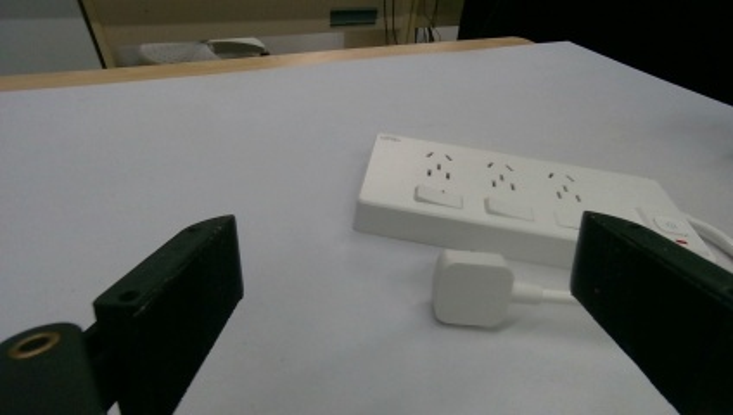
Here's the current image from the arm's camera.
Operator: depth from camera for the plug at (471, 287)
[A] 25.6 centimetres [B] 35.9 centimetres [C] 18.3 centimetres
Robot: [C]
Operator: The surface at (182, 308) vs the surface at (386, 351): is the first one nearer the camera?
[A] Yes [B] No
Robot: [A]
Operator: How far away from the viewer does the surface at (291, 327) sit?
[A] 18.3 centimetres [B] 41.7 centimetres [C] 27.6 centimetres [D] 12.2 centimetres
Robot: [A]
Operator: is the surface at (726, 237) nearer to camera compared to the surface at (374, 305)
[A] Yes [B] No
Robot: [B]
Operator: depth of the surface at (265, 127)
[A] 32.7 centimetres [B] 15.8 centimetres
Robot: [A]
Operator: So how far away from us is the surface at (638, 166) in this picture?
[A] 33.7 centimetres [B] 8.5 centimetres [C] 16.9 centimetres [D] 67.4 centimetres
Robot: [A]
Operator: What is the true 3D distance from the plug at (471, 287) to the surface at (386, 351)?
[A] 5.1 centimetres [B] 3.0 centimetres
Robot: [A]
